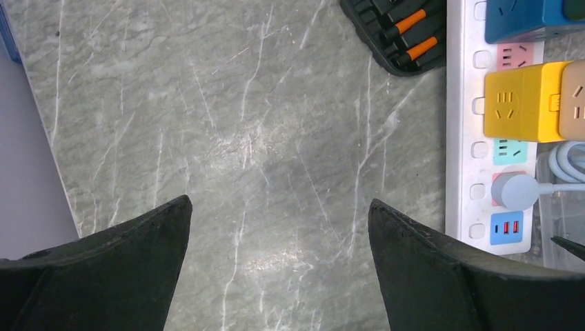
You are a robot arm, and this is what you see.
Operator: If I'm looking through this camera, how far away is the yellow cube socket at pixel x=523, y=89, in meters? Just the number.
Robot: 0.232
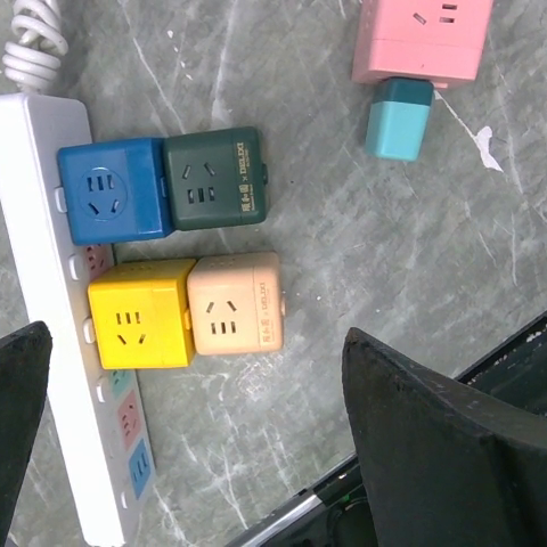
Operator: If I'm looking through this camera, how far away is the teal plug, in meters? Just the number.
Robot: 0.277
